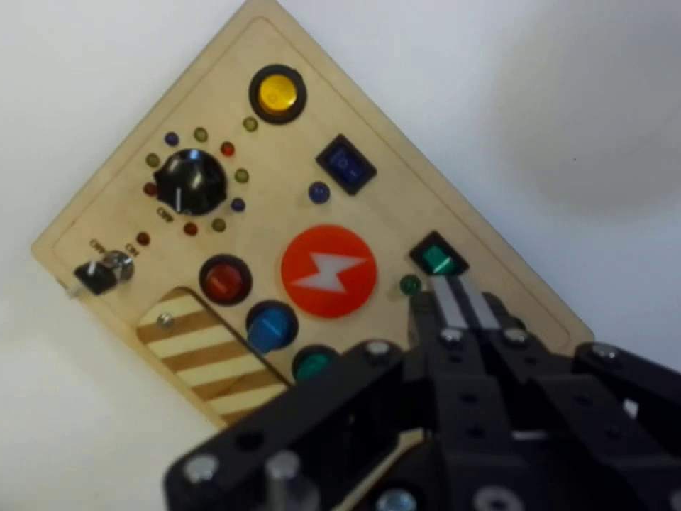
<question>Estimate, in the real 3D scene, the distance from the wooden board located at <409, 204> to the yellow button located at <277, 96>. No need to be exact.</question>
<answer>About 0.07 meters</answer>
